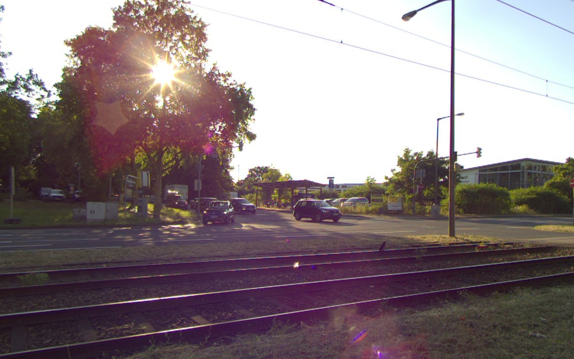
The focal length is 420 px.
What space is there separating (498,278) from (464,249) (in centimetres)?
575

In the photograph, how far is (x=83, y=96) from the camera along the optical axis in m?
34.7

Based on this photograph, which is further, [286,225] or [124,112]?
[124,112]

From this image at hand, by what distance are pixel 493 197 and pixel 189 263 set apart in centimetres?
5255

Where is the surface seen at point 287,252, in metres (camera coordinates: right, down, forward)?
(0.01, 2.00, 11.84)

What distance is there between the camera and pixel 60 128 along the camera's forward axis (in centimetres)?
4421

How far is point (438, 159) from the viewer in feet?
152

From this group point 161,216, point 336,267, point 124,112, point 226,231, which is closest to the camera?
point 336,267

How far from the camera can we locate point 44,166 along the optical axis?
72.7 metres

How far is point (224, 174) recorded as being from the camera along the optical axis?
7812 cm

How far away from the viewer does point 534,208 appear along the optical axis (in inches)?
2252

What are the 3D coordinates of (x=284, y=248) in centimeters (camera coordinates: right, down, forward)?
(-9, 193, 1210)

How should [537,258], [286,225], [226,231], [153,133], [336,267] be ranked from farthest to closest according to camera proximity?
[153,133]
[286,225]
[226,231]
[537,258]
[336,267]

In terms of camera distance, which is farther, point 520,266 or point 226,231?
point 226,231

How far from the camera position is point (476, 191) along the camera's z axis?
5191 cm

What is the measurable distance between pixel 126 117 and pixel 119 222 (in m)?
13.5

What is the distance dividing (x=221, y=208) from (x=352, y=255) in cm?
1758

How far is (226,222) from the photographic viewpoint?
27.2m

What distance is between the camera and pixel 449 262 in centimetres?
1094

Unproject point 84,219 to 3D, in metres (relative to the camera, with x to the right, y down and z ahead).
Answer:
(-12.46, 2.35, 24.77)

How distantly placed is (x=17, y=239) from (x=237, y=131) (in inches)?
1313

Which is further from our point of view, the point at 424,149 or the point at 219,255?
the point at 424,149

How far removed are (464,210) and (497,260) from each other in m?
41.1
